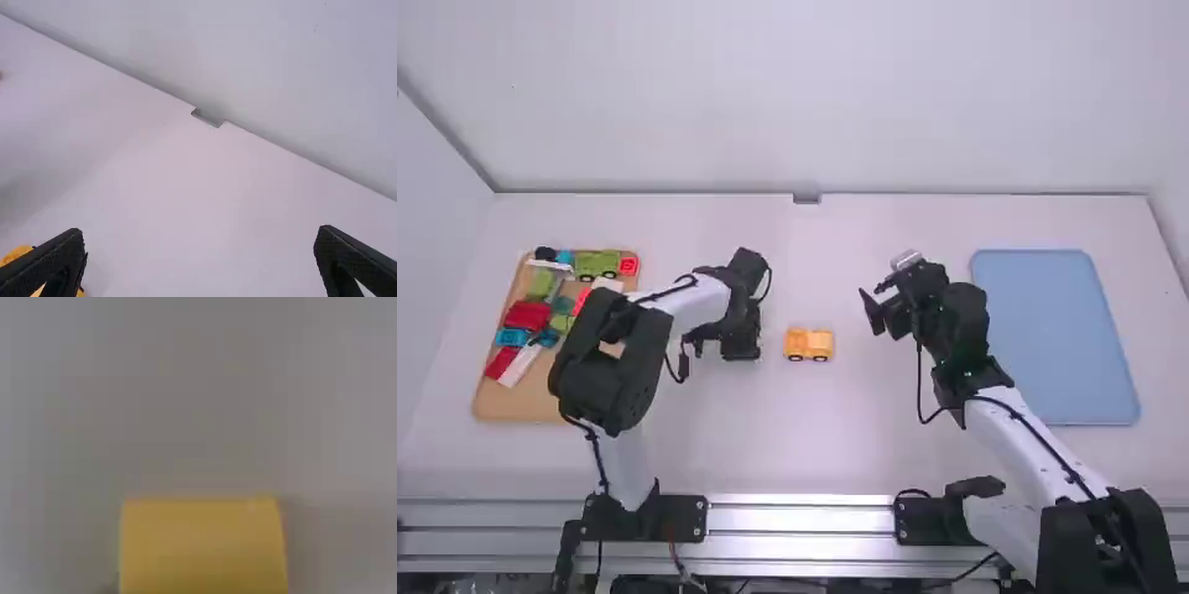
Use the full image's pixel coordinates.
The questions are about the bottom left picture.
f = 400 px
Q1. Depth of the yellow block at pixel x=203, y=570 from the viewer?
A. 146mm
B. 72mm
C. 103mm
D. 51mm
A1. B

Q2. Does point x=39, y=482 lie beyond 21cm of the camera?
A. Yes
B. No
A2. B

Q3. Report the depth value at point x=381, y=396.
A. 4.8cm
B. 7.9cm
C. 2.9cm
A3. B

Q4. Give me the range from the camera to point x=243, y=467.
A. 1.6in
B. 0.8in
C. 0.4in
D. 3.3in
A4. D

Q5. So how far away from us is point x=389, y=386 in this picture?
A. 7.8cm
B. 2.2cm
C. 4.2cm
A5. A

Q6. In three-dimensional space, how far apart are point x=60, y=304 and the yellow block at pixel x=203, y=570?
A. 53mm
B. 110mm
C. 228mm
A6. A

